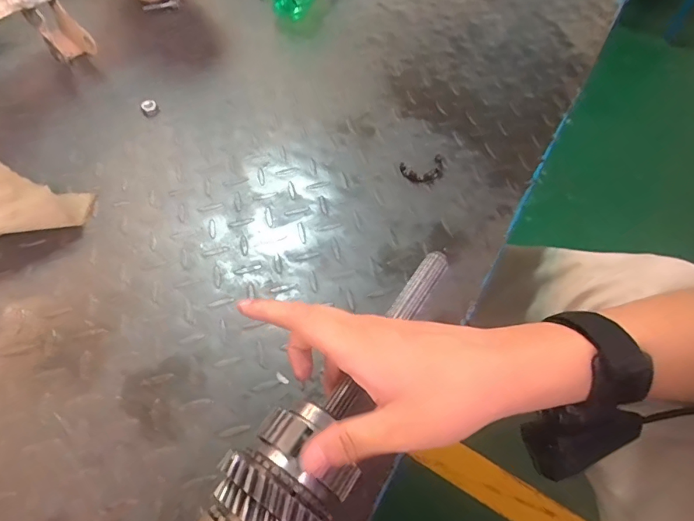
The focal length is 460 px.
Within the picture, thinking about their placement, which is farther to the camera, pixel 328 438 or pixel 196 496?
pixel 196 496

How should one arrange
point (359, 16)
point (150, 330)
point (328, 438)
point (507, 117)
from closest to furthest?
point (328, 438)
point (150, 330)
point (507, 117)
point (359, 16)

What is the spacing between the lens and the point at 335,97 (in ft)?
1.870

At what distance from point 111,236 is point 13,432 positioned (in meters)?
0.181

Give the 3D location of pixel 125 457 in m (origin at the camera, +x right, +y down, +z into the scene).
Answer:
(-0.160, 0.142, 0.333)

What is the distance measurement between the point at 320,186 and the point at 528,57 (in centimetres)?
35.5

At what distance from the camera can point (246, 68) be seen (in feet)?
1.968

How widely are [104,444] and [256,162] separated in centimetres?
30.1

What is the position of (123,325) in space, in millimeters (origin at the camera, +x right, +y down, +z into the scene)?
(-189, 55, 391)

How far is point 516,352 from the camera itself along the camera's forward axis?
0.847 ft

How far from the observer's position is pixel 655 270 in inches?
14.38

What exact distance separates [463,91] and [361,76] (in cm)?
13.0

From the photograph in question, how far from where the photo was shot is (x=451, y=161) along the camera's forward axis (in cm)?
49.9

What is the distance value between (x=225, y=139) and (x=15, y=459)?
13.95 inches

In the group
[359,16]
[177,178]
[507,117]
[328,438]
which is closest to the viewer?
[328,438]

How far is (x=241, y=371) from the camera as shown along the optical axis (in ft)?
1.211

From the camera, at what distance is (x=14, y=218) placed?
0.414 metres

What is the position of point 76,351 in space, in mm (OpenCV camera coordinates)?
(-222, 74, 377)

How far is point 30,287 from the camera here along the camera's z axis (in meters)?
0.409

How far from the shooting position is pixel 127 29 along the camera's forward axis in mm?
646

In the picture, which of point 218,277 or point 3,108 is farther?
point 3,108

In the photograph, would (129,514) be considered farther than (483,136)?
No

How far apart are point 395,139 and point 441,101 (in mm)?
88
